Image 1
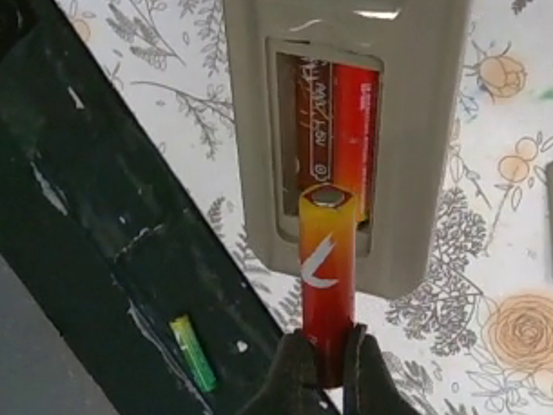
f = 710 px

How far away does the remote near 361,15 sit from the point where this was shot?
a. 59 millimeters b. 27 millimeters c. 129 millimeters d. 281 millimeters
c
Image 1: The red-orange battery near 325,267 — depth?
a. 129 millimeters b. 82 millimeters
a
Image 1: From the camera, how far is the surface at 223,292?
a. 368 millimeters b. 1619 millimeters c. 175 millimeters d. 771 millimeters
a
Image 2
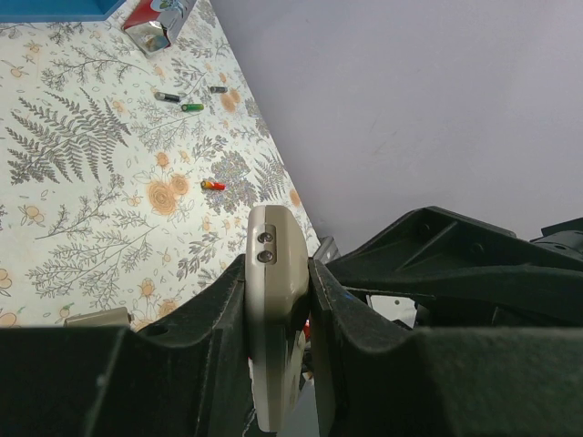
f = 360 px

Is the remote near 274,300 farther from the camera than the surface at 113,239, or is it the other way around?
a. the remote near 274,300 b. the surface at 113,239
b
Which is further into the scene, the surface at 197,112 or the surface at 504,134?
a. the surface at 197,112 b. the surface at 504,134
b
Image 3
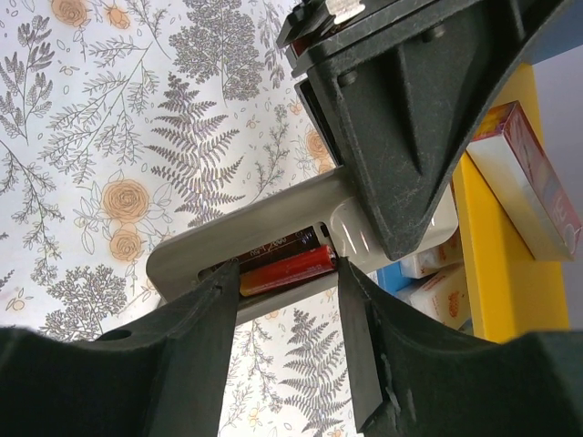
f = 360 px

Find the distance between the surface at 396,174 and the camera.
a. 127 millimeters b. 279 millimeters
a
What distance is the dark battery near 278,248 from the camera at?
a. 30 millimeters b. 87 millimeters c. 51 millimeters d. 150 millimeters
d
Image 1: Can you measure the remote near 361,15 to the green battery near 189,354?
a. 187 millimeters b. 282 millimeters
b
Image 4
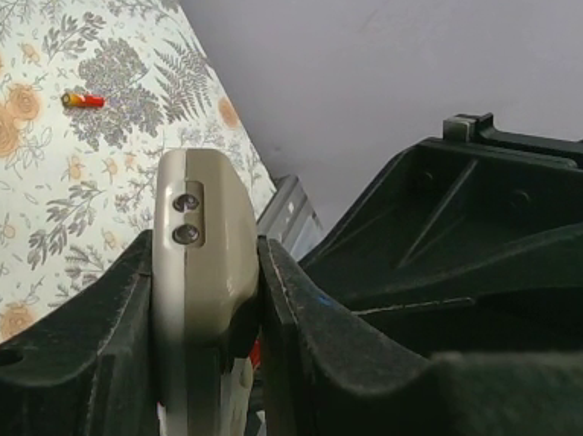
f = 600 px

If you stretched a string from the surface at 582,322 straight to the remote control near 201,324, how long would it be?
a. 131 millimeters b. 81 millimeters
a
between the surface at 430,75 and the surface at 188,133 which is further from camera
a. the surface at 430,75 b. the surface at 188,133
a
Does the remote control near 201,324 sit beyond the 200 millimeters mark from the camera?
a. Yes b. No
b
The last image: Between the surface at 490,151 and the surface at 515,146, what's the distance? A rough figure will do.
13 millimeters
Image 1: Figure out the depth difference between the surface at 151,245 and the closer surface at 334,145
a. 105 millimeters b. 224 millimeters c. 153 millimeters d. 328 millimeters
b
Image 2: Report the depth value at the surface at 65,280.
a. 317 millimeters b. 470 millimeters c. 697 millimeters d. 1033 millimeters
a
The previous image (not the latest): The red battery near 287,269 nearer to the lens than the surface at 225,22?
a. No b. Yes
b
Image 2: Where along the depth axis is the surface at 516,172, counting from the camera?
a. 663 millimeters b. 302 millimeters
a
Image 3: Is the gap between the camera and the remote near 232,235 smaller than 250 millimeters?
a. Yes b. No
a
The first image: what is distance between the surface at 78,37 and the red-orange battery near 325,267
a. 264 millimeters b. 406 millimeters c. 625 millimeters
a
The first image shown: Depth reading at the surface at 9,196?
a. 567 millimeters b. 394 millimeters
b
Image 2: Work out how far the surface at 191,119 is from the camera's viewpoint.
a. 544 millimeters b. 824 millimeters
a
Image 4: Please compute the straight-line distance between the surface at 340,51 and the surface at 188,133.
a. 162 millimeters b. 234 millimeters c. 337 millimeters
b
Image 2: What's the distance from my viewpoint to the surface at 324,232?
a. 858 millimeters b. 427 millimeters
a
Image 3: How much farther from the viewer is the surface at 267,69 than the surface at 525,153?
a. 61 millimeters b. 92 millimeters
a
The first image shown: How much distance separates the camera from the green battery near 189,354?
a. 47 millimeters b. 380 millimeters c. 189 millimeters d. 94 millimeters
b
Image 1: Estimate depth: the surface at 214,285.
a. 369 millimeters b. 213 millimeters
a
